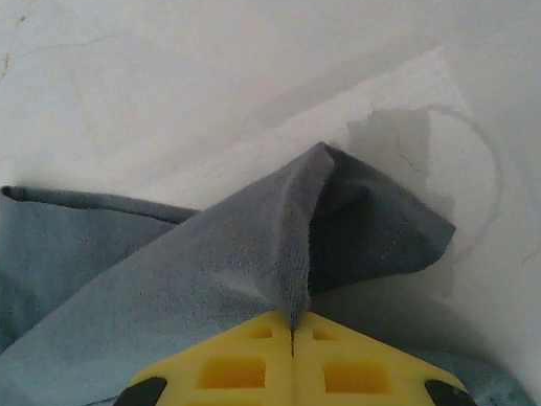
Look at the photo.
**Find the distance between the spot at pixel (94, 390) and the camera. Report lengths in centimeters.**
The spot at pixel (94, 390) is at a depth of 18.3 centimeters.

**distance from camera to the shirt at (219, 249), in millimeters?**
The shirt at (219, 249) has a depth from the camera of 135 millimeters.

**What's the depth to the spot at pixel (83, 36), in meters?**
From where the picture was taken, the spot at pixel (83, 36) is about 0.173 meters away.

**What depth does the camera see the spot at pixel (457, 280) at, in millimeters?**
Relative to the camera, the spot at pixel (457, 280) sits at a depth of 147 millimeters.

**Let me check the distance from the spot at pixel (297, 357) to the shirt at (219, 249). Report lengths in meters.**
Measured point to point, the spot at pixel (297, 357) and the shirt at (219, 249) are 0.067 meters apart.

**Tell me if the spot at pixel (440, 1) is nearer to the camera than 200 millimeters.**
yep

